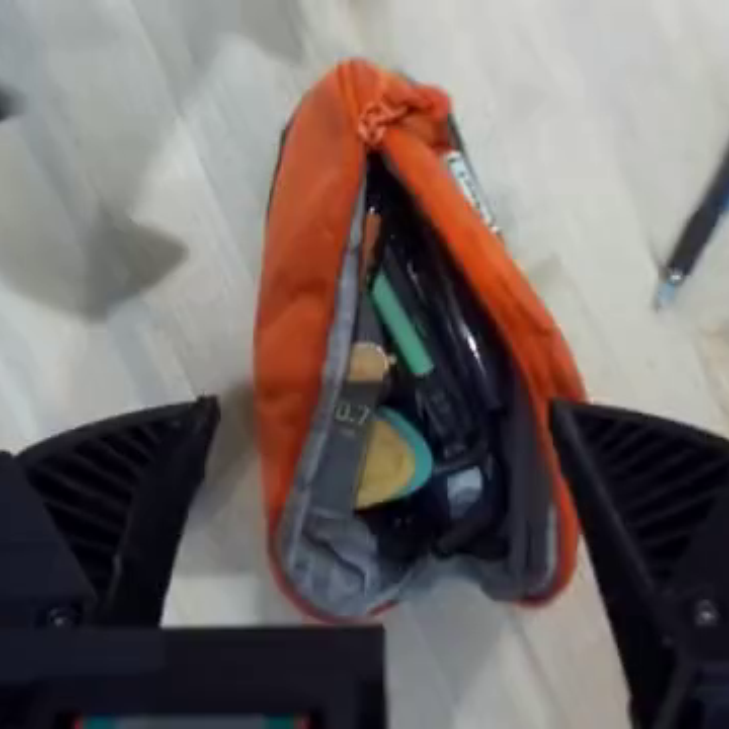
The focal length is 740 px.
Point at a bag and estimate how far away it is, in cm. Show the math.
Location: (414, 363)
Endpoints: (419, 86), (419, 586)
Apparent size = 586 - 86 = 500 px
Physical size ≈ 20.4 cm
Depth = focal length × physical size / apparent size = 740 × 20.4 / 500 = 30.2 cm
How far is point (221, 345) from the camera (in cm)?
34.3
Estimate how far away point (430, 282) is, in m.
0.31
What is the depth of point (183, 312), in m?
0.34
